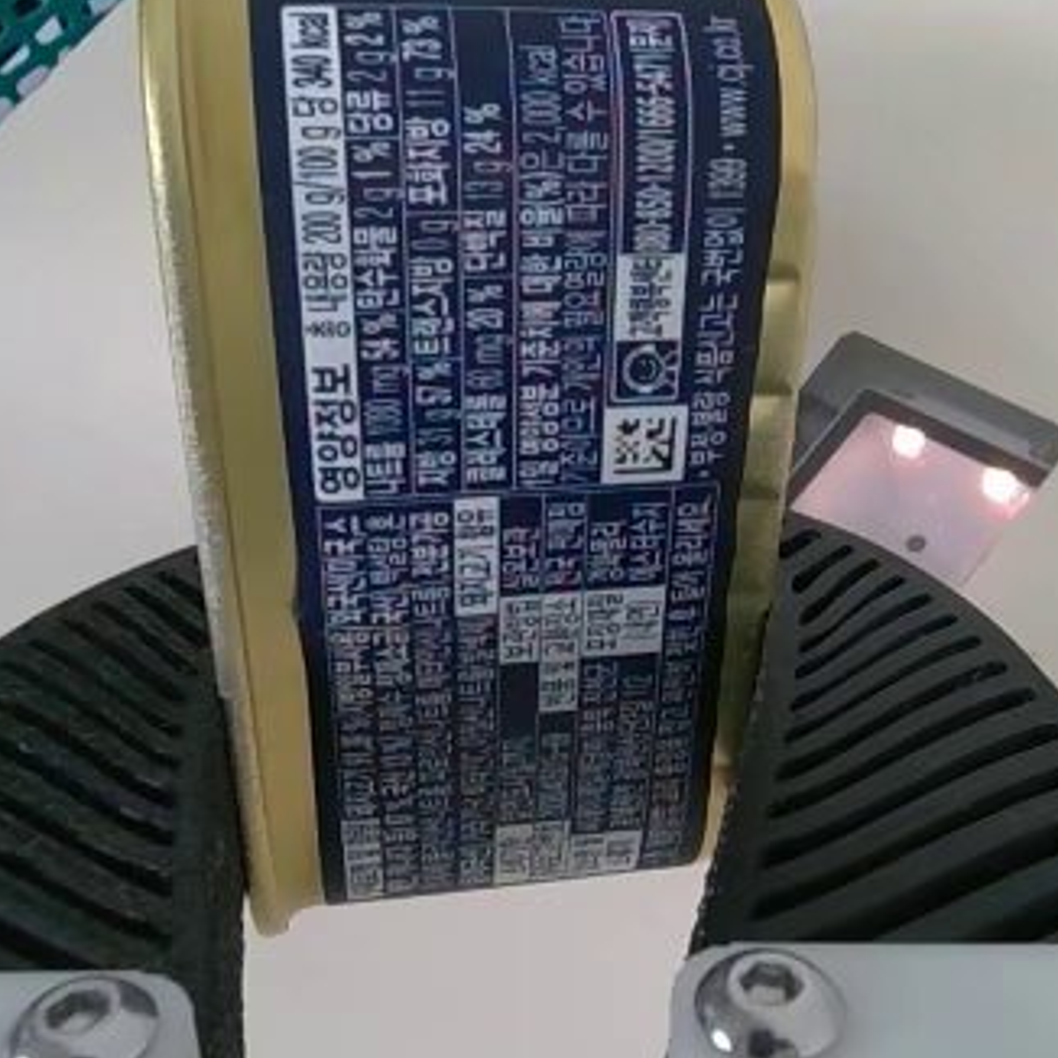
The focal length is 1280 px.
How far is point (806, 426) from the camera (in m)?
0.31
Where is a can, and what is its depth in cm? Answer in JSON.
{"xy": [481, 180], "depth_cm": 8.4}
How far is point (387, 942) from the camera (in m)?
0.28
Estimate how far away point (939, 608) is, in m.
0.10
